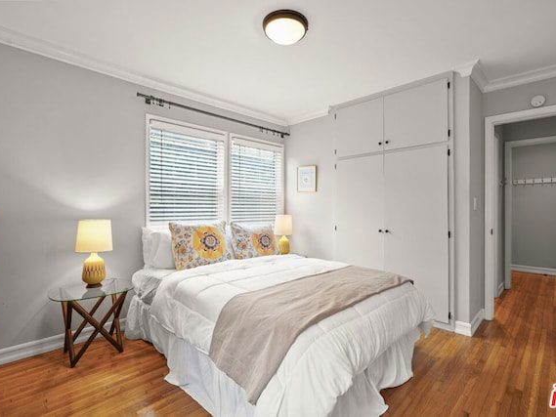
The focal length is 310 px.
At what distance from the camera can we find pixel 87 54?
274 centimetres

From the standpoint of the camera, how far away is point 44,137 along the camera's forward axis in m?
2.64

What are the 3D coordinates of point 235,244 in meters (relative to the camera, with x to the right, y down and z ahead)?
(-0.47, 0.40, 3.39)

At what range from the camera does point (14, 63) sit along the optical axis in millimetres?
2509

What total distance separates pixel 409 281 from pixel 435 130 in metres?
1.62

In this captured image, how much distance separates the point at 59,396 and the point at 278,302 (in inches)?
63.2

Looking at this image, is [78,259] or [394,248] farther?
[394,248]

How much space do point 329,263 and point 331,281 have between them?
672mm

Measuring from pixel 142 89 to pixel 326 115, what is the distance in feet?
7.60

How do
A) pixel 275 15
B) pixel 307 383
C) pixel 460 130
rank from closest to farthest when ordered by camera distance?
pixel 307 383, pixel 275 15, pixel 460 130

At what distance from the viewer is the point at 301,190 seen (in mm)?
4536

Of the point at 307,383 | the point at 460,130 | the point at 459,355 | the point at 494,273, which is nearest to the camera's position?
the point at 307,383

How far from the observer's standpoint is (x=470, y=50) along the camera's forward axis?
8.55 feet

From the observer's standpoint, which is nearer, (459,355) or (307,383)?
(307,383)

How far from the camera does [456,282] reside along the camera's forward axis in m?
3.02

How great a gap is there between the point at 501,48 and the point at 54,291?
168 inches

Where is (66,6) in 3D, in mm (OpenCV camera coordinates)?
(-1431, -1373, 2107)

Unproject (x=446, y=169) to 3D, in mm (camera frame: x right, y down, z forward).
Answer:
(1689, -393, 3035)

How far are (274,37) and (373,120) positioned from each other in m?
1.77

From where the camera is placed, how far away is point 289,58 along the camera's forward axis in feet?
9.12

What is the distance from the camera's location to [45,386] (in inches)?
84.8

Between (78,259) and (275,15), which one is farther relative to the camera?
(78,259)

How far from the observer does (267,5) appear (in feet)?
6.77
